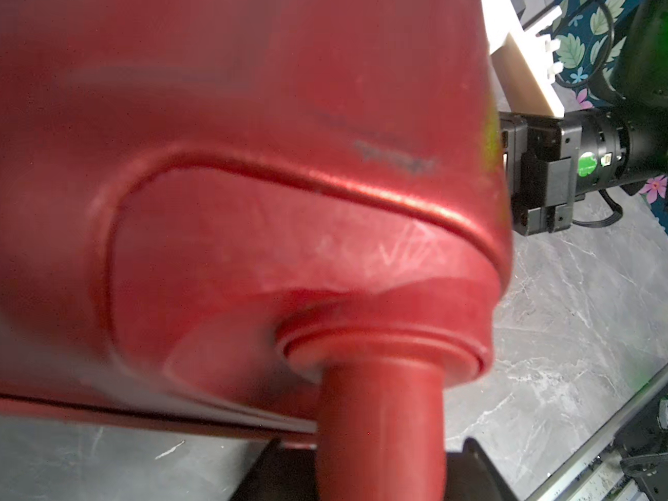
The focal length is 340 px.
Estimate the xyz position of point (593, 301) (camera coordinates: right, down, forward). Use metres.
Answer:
(0.345, 0.064, 0.411)

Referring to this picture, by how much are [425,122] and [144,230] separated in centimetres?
4.5

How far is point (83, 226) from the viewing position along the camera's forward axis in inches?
2.04

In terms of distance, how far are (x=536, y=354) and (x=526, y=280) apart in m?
0.086

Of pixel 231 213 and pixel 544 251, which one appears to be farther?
pixel 544 251

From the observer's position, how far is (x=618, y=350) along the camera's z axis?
1.268 feet

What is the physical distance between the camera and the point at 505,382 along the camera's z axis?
333mm

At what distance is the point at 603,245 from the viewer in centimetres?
46.1

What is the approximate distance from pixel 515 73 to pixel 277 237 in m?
0.231

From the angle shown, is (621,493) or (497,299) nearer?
(497,299)

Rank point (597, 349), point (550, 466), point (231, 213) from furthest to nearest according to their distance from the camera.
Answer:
point (597, 349) → point (550, 466) → point (231, 213)

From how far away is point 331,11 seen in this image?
5.8 cm

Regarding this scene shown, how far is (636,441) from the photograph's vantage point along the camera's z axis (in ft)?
1.052

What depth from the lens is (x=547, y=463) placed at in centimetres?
30.7

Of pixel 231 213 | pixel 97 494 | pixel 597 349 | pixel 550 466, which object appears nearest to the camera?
pixel 231 213

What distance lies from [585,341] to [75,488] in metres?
0.494

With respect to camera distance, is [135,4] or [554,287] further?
[554,287]

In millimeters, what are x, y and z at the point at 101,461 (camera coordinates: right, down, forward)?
(-151, 131, 242)

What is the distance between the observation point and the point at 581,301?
0.406m

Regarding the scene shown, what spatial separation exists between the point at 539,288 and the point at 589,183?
0.221 metres

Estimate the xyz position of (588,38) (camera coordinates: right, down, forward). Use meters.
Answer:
(0.488, -0.381, 0.607)

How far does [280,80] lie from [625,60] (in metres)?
0.265

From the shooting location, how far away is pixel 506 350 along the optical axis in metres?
0.349
